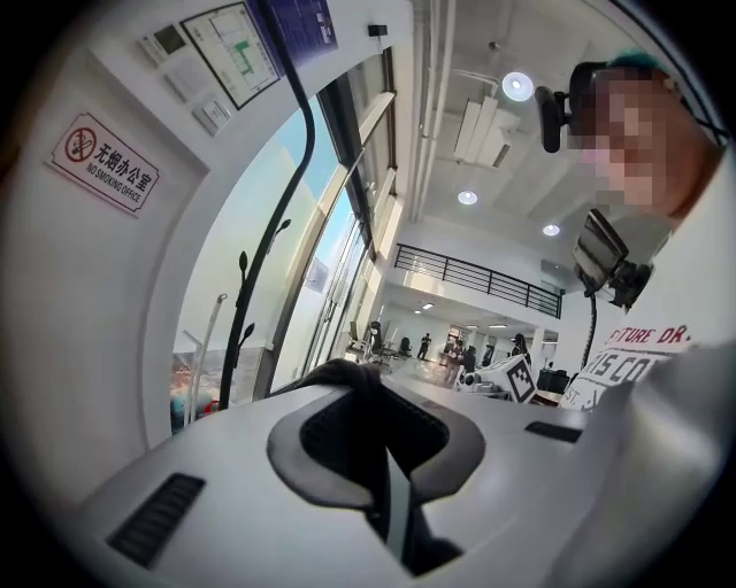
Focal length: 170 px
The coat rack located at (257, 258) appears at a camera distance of 0.35 m.
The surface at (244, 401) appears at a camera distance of 1.10 m.
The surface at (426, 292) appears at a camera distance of 5.05 m.
